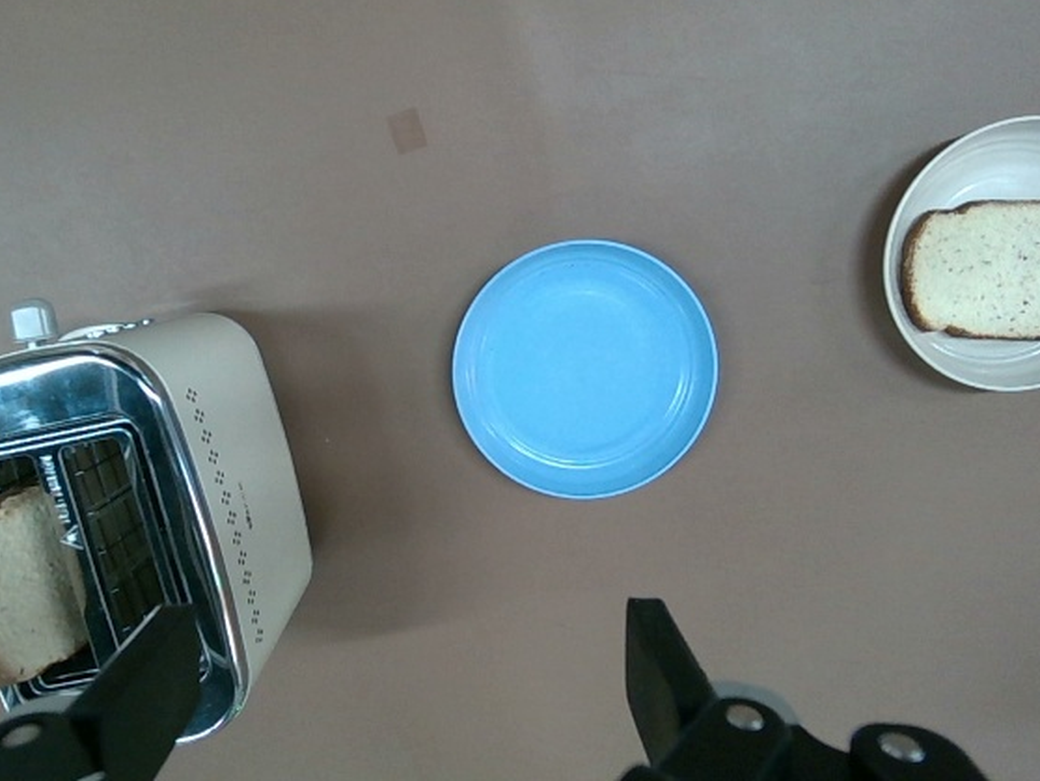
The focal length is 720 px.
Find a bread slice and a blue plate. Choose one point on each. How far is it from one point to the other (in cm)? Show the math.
Bread slice: pixel (6, 586), depth ≈ 38.8 cm
Blue plate: pixel (588, 351), depth ≈ 55.4 cm
Offset in the image plane ≈ 36.5 cm
Depth offset = 55.4 - 38.8 = 16.6 cm
Straight-line distance = sqrt(offset in the image plane^2 + depth offset^2) = sqrt(36.5^2 + 16.6^2) = 40.1 cm
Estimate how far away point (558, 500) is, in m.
0.582
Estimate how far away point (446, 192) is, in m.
0.550
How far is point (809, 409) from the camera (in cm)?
56.4
